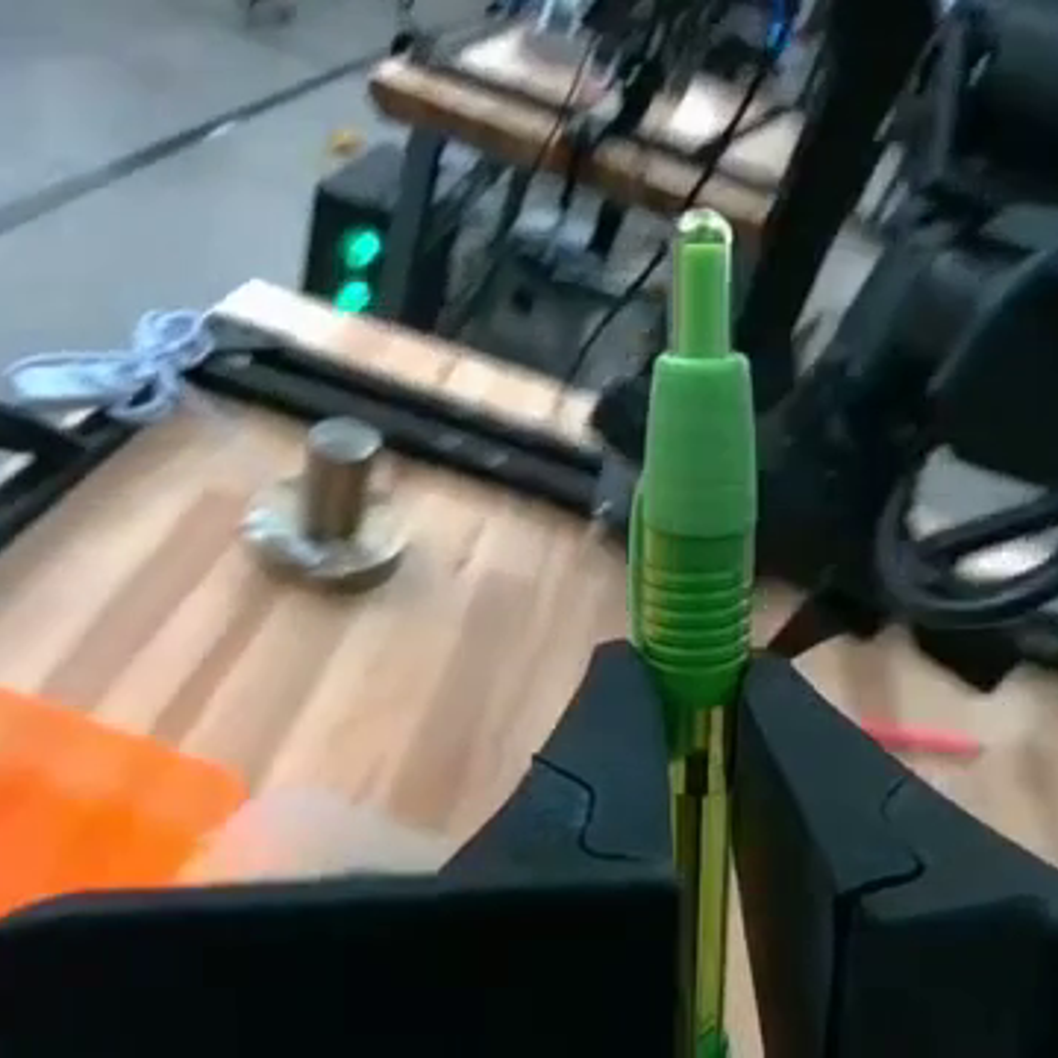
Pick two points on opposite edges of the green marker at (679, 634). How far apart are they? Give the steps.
Real size ~ 1.2 cm
Edges: (633, 634), (747, 634)
Apparent size = 747 - 633 = 114 px
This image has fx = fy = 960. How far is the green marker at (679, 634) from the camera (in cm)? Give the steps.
Depth = focal length * real size / apparent size = 960 * 1.2 / 114 = 10.1 cm
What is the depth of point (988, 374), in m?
0.270
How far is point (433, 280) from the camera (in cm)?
219.5
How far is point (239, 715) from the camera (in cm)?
47.8
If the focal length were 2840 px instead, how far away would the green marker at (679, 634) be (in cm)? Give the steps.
Depth = focal length * real size / apparent size = 2840 * 1.2 / 114 = 29.9 cm
